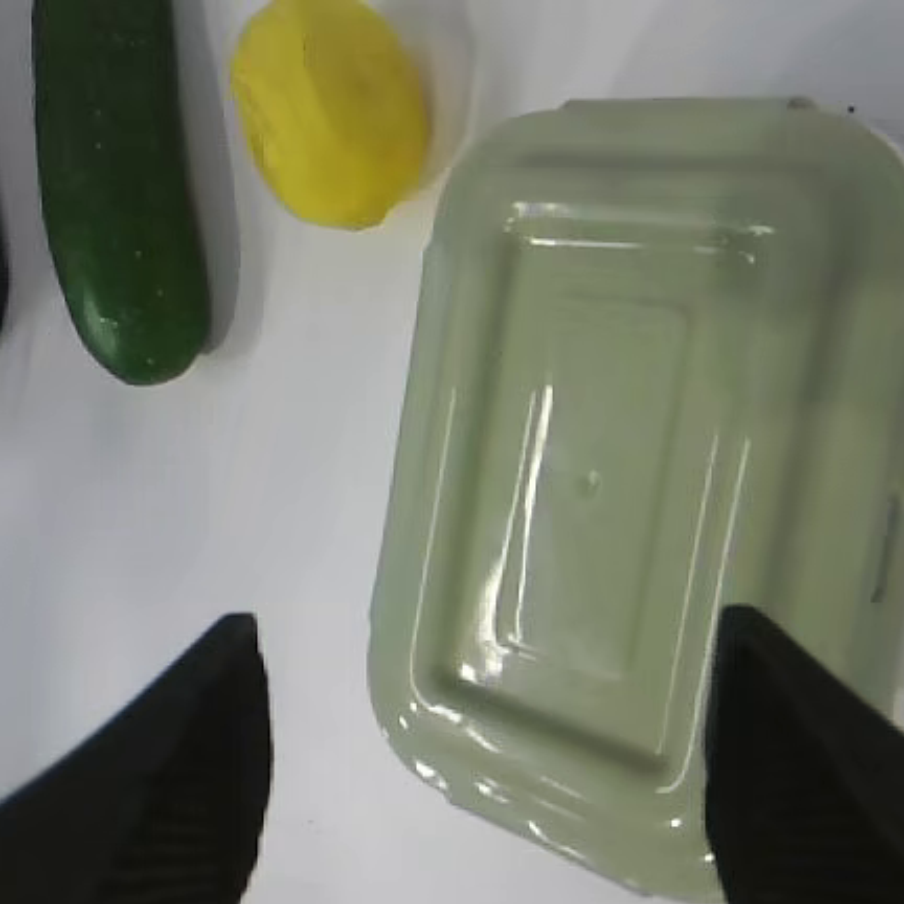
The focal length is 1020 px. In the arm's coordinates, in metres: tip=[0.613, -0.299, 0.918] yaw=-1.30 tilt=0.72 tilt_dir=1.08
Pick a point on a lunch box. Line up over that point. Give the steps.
Lunch box: pixel (653, 492)
Spot straight below the gripper: (788, 592)
Gap right in the picture ~ -0.008 m
Gap up in the picture ~ 0.023 m
Picture right, in the arm's axes = (cos(yaw), sin(yaw)) = (cos(-1.30), sin(-1.30)) = (0.267, -0.964)
Picture up, in the arm's axes = (-sin(yaw), cos(yaw)) = (0.964, 0.267)
Move = gap right * picture right + gap up * picture up = -0.008 * (0.267, -0.964) + 0.023 * (0.964, 0.267) = (0.020, 0.014) m
Goal = tip + move = (0.613, -0.299) + (0.020, 0.014) = (0.633, -0.285) m
Length of the move = sqrt(0.020**2 + 0.014**2) = 0.024 m
Lined up to begin with (within 0.02 m)? 0.024 >= 0.02, so no
